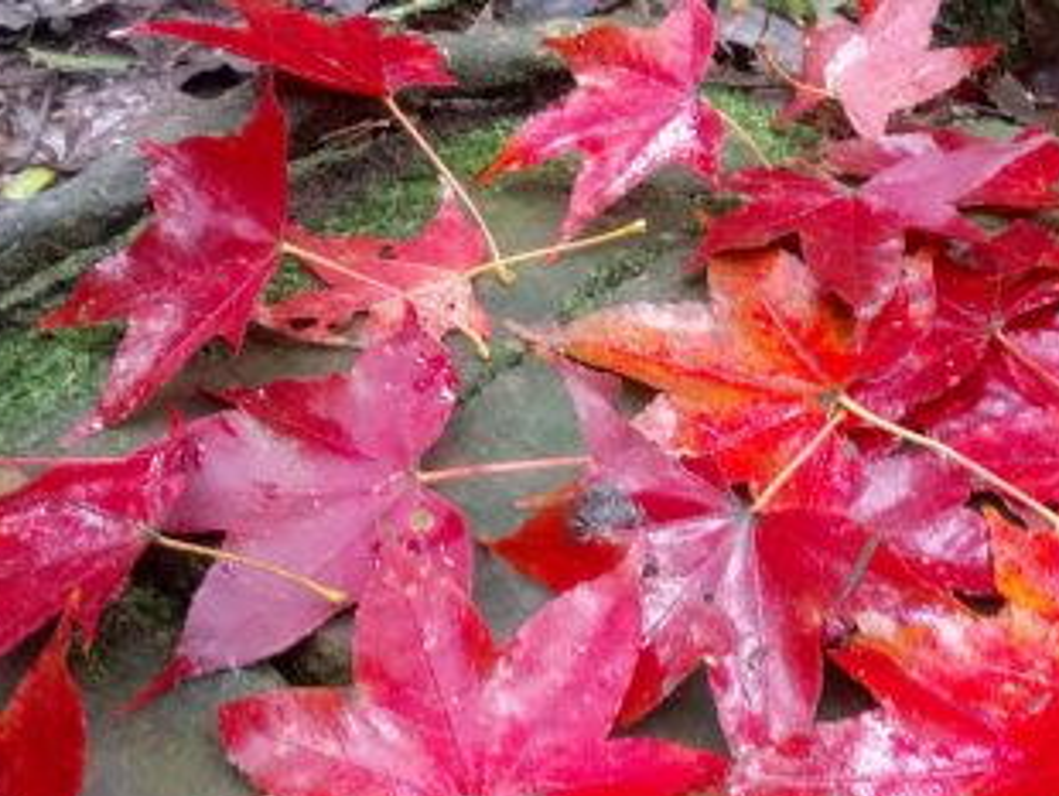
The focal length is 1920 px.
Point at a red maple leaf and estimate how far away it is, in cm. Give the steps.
Pixel: (456, 722)
Edge pixels: (244, 773), (630, 678)
Span in pixels = sqrt((630 - 244)^2 + (773 - 678)^2) = 398 px
Actual span ≈ 6.5 cm
Distance = focal length * actual span / span in pixels = 1920 * 6.5 / 398 = 31.4 cm
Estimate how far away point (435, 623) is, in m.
0.315
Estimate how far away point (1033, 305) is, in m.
0.403
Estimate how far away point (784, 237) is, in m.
0.418
